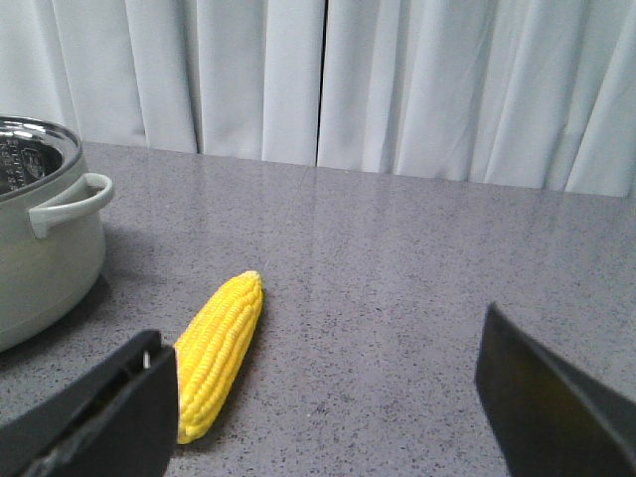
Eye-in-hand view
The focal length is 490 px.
Question: Which side would I find the pale grey-green steel-lined electric pot at (52, 199) on relative to my fingers, left or right? Answer in JSON.
Answer: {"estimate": "left"}

Question: remaining gripper advance to the pale grey-green steel-lined electric pot at (52, 199)? Report lengths in centimetres. Answer in JSON.
Answer: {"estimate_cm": 24.9}

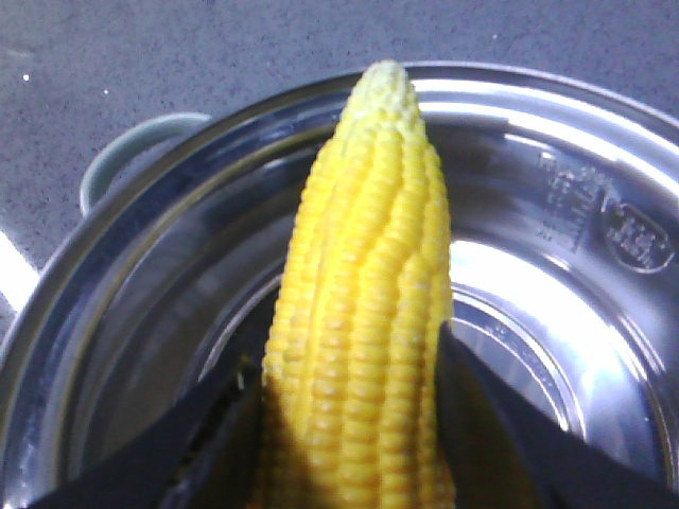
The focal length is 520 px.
Question: Which side would I find the pale grey-green steel-lined electric pot at (562, 169) on relative to my fingers, left or right? Answer in JSON.
Answer: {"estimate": "right"}

Question: remaining gripper advance to the pale grey-green steel-lined electric pot at (562, 169)? Report lengths in centimetres. Answer in JSON.
Answer: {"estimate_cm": 8.9}

